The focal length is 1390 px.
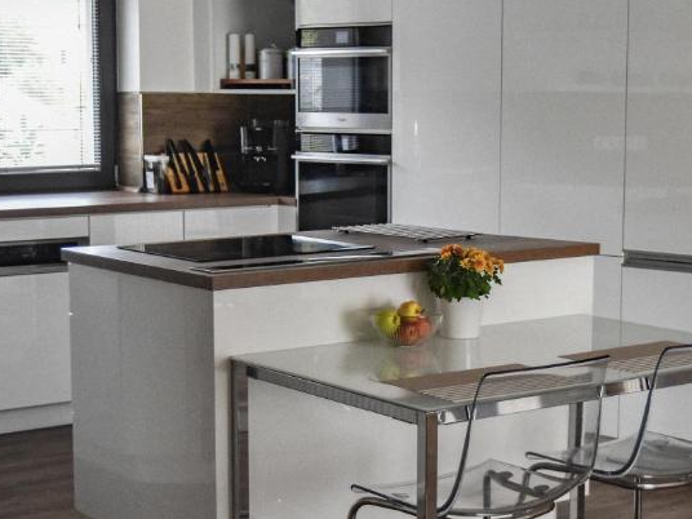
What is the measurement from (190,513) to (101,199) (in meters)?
2.77

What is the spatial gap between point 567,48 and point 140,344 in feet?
7.53

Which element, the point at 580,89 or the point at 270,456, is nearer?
the point at 270,456

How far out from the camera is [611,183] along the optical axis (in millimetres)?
5378

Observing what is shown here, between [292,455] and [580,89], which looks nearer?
[292,455]

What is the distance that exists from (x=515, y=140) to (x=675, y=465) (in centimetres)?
221

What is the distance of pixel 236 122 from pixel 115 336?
332cm

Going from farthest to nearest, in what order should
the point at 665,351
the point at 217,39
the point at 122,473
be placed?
1. the point at 217,39
2. the point at 122,473
3. the point at 665,351

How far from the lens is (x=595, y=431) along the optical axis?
11.4ft

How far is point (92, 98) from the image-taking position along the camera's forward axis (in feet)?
22.9

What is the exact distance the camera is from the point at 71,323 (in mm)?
4392

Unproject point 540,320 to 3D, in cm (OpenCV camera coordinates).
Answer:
(63, 20, 446)

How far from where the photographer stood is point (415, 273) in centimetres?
420

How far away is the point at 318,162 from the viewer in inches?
261

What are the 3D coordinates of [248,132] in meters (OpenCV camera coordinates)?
(-0.50, -0.66, 7.18)

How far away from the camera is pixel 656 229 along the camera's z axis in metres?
5.26

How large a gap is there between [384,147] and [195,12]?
1.36 m

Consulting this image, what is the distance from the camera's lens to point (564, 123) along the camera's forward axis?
18.1 ft

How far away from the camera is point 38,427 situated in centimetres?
609

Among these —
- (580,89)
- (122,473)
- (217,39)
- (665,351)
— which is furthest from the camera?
(217,39)

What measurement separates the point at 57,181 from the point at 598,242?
283 centimetres

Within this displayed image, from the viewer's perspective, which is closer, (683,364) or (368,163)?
(683,364)

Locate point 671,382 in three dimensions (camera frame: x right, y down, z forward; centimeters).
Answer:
(86, 32, 363)
